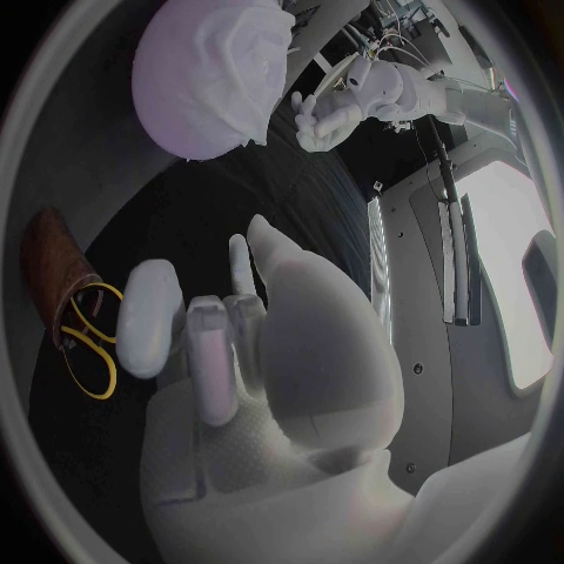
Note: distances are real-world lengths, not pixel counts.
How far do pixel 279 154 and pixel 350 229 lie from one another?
39.61 inches

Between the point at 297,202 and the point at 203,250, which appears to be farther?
the point at 297,202

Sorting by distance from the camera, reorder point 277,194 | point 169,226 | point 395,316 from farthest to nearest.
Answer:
point 395,316 > point 277,194 > point 169,226

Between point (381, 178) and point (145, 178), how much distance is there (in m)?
3.227

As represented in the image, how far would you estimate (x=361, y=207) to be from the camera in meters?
2.198

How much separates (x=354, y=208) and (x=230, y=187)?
1.750m

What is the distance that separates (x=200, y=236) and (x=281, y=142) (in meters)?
1.002

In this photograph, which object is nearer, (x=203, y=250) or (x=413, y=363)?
(x=203, y=250)

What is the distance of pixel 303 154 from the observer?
1.330 meters

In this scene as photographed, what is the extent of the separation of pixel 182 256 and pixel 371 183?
10.211 ft

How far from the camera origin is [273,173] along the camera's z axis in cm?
97.1

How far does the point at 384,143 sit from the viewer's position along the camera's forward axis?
185.7 cm

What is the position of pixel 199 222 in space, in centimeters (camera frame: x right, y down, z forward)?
(-33.6, -20.2, 60.9)

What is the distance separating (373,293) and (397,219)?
3.879 ft

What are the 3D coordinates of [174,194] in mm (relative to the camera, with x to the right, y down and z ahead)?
(-442, -299, 555)

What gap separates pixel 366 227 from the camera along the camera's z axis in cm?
208.6

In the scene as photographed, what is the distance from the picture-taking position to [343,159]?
227.1cm

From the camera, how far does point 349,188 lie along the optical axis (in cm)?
202.7

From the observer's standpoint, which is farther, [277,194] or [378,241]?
[378,241]

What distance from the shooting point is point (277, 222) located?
88.9cm

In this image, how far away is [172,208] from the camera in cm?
54.3

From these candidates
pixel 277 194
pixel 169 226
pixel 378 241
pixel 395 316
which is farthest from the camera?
pixel 378 241

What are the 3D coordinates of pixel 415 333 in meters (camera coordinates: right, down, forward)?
(1.278, 0.381, 1.148)
